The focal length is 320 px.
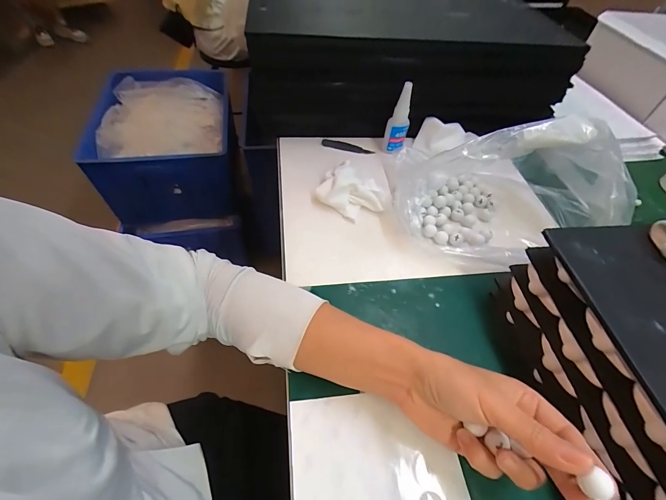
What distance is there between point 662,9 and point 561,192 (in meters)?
0.766

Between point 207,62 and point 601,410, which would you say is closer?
point 601,410

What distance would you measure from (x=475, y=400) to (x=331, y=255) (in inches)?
11.04

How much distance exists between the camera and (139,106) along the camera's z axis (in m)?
1.034

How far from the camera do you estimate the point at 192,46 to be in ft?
3.928

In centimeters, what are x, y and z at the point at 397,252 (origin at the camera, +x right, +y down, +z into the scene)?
(8.7, 0.3, 43.3)

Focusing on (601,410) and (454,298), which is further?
(454,298)

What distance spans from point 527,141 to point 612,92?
68.3 cm

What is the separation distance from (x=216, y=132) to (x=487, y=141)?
0.940 meters

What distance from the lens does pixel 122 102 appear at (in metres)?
1.034

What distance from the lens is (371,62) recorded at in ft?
1.401

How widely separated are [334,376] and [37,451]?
194 mm

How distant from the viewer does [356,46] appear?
0.409 metres

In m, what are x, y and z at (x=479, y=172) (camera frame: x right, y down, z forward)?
(0.233, -0.123, 0.511)

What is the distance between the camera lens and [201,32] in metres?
1.069

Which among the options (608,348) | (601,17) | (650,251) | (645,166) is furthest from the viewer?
(601,17)

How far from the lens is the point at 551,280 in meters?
0.286

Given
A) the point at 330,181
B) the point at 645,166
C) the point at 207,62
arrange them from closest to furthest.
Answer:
1. the point at 330,181
2. the point at 645,166
3. the point at 207,62

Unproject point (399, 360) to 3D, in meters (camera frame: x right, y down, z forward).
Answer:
(0.052, 0.087, 0.255)

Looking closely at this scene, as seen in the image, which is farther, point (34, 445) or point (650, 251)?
point (650, 251)

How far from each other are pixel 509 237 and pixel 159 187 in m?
0.949

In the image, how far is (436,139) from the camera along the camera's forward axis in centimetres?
53.5

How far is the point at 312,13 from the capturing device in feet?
1.529
